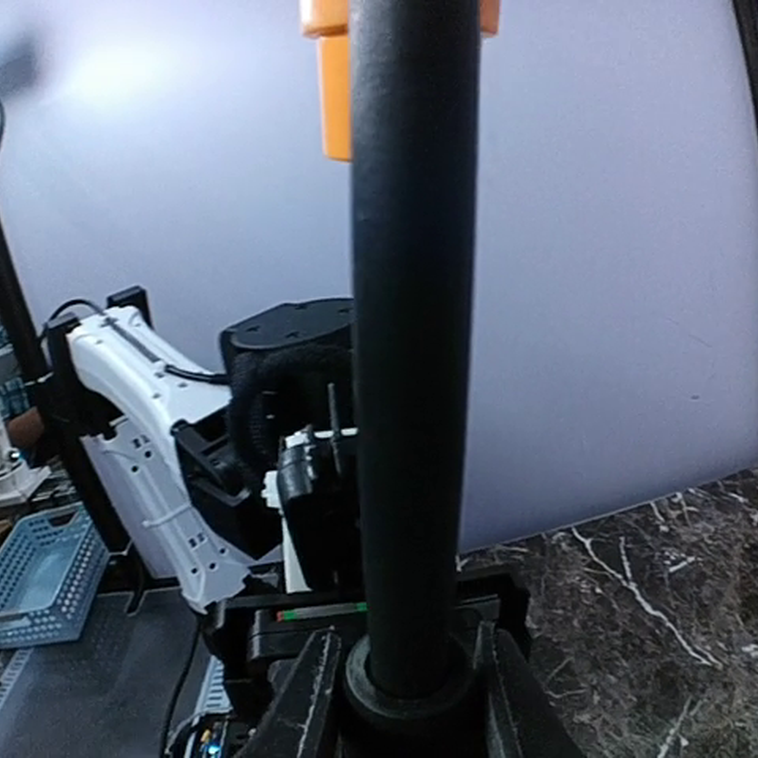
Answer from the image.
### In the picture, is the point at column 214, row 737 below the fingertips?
yes

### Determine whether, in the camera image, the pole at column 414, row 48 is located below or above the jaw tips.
above

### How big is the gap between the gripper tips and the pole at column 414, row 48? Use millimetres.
96 millimetres

